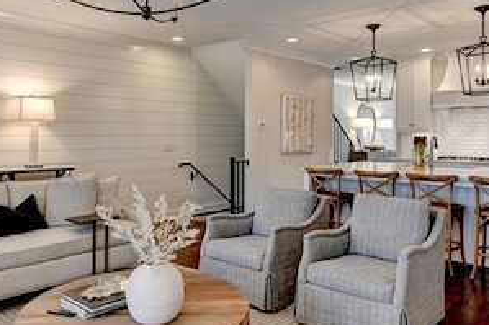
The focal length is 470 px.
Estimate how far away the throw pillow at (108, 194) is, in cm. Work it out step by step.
Edges: (114, 175), (114, 209)
Actual size ≈ 32.3 cm
Apparent size = 209 − 175 = 34 px
Depth = focal length × actual size ÷ apparent size = 470 × 32.3 ÷ 34 = 446.5 cm
